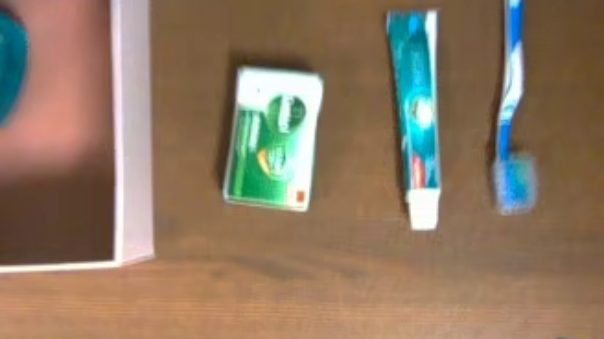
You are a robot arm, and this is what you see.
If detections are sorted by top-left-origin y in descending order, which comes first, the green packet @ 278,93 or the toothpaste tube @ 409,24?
the green packet
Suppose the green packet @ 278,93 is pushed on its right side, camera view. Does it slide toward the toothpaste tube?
no
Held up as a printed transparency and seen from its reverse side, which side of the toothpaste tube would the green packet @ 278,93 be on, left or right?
right
